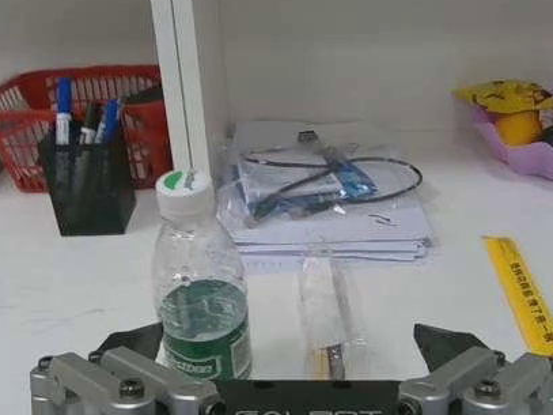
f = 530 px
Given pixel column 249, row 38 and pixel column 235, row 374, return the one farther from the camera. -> Pixel column 249, row 38.
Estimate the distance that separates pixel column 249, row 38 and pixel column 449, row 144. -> 12.6 in.
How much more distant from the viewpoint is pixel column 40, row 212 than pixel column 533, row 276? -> 5.0 in.
